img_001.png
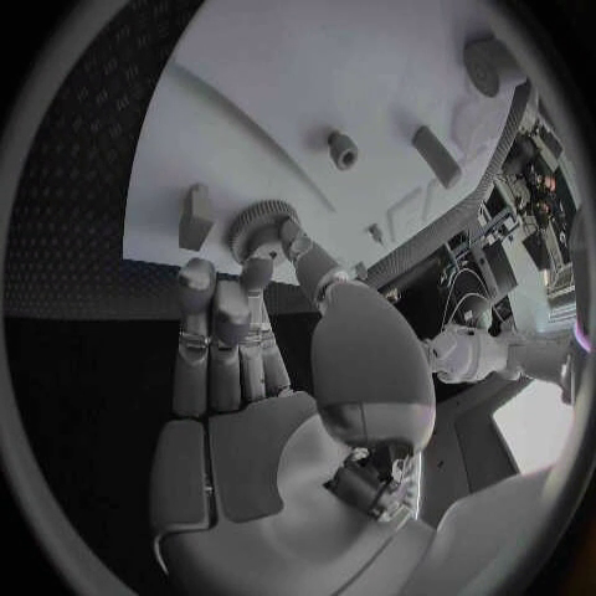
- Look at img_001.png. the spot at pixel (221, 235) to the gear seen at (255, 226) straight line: 0.031 meters
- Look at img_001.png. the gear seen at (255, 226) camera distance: 0.111 meters
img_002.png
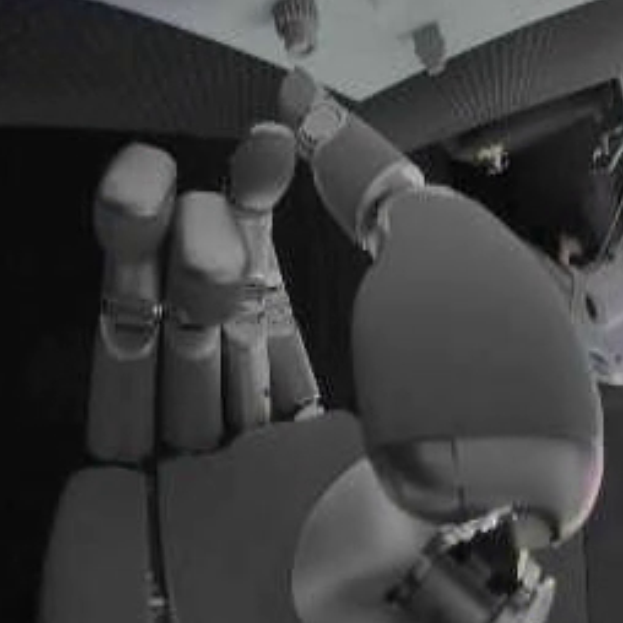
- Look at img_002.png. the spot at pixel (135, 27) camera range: 0.114 meters
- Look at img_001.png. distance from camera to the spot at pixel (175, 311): 0.190 meters
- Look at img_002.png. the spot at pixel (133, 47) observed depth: 0.127 meters
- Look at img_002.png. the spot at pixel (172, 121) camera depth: 0.227 meters
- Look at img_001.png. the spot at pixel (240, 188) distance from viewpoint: 0.093 meters
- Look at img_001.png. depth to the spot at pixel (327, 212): 0.146 meters
